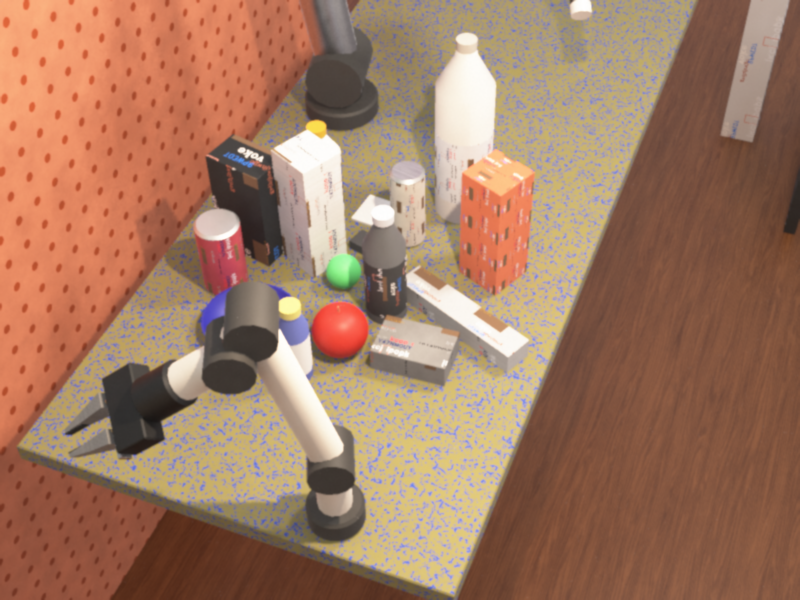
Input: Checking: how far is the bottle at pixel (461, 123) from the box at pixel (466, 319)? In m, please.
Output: around 0.29 metres
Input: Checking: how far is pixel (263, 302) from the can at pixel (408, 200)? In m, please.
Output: around 0.58 metres
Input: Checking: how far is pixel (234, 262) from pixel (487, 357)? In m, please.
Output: around 0.39 metres
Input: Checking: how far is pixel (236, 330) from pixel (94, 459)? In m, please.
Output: around 0.48 metres
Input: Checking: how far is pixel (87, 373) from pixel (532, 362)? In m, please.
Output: around 0.62 metres
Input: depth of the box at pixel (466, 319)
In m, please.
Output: around 1.63 metres
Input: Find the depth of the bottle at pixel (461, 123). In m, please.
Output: around 1.68 metres
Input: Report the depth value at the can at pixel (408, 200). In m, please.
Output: around 1.72 metres
